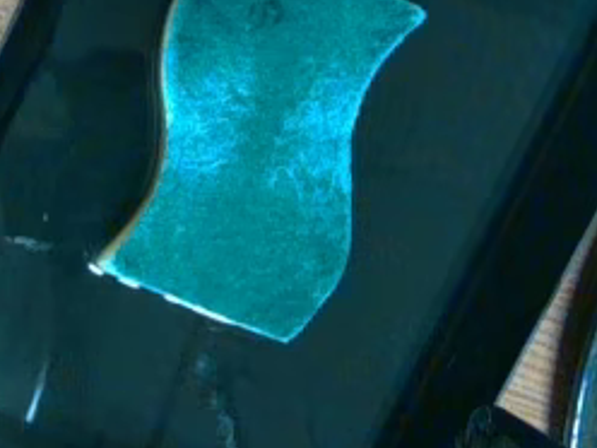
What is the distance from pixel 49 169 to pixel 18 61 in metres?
0.038

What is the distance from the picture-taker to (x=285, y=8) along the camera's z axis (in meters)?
0.235

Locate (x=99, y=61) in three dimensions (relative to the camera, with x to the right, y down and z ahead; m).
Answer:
(-0.066, -0.054, 0.252)

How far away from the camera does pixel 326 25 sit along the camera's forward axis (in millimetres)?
240

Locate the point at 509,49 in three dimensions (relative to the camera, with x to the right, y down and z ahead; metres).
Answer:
(0.071, -0.061, 0.286)

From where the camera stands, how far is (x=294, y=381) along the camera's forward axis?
29.0cm

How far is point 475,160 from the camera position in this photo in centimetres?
29.1

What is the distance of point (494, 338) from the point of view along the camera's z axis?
0.283 meters

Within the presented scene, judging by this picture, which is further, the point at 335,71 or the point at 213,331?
the point at 213,331

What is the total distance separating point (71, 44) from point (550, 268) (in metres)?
0.172

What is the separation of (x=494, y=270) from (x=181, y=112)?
128 mm

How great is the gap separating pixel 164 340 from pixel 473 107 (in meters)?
0.135

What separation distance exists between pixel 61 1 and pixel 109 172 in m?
0.059

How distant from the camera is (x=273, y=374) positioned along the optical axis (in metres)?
0.288

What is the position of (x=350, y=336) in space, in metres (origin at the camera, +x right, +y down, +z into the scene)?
(0.017, 0.040, 0.292)

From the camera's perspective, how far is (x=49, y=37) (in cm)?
24.5

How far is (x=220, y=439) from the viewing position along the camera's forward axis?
0.942ft

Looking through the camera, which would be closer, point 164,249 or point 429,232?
point 164,249

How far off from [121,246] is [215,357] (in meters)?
0.063

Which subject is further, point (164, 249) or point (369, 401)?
point (369, 401)

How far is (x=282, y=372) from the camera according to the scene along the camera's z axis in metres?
0.288
